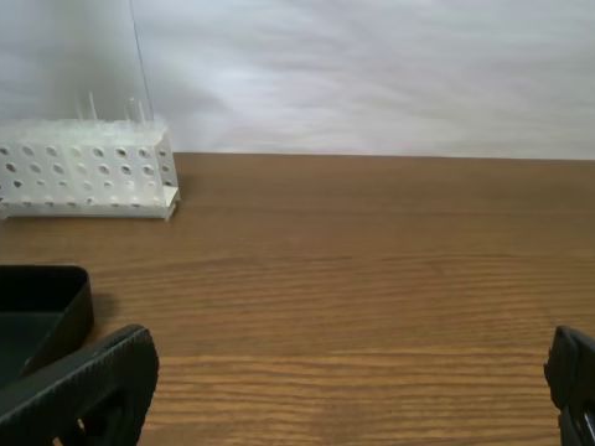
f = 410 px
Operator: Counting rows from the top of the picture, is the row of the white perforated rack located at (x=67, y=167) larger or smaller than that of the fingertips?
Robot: smaller
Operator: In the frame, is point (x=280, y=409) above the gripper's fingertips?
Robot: no
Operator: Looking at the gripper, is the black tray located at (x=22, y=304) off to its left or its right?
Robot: left
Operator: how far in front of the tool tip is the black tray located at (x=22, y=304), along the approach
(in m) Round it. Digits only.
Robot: 0.14
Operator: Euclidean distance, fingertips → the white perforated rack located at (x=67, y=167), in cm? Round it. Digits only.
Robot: 44
